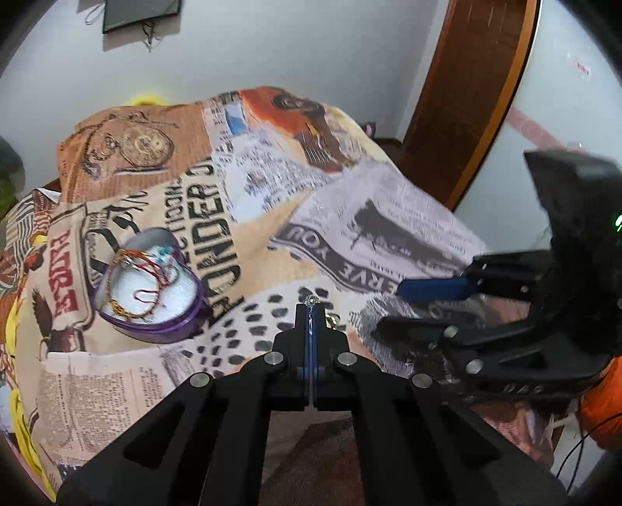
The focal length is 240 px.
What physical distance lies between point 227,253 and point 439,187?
6.402ft

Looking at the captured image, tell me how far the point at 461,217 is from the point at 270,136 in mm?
1165

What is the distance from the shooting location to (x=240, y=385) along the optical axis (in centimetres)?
6.5

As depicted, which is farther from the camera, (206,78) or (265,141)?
(206,78)

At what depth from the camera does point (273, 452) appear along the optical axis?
9.2 centimetres

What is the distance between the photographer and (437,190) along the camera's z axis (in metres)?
1.684

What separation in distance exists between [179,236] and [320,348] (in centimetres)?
20.6

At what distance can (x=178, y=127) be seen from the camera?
476mm

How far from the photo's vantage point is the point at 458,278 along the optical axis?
5.66 inches

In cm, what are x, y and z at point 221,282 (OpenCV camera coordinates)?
(-8.2, 2.8, 20.4)

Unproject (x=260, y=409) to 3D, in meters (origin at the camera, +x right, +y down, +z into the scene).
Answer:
(-0.014, 0.045, 0.056)

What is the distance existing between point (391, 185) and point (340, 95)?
4.901 ft

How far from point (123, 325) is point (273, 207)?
192 mm

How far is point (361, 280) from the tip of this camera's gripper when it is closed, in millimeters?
77

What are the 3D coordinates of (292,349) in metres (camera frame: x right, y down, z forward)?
(-0.007, 0.039, 0.088)

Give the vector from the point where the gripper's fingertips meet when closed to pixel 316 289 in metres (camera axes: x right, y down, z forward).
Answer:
(0.004, -0.006, 0.047)

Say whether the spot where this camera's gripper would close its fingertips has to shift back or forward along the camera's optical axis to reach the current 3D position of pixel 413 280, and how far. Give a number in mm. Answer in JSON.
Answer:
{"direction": "forward", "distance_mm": 33}

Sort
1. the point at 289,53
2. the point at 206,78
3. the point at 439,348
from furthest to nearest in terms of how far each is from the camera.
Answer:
the point at 289,53 → the point at 206,78 → the point at 439,348

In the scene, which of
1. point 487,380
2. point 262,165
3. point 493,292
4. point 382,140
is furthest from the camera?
point 382,140

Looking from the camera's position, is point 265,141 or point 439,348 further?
point 265,141

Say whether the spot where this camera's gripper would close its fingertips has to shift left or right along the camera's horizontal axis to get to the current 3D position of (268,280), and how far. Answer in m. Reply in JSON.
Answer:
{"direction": "left", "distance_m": 0.032}

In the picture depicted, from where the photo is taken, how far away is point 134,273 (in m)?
0.170

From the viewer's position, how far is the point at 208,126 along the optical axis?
532mm

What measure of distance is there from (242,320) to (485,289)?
0.173 m

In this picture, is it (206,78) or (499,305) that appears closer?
(499,305)

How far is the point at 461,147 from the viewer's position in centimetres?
148.6

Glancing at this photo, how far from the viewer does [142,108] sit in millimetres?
418
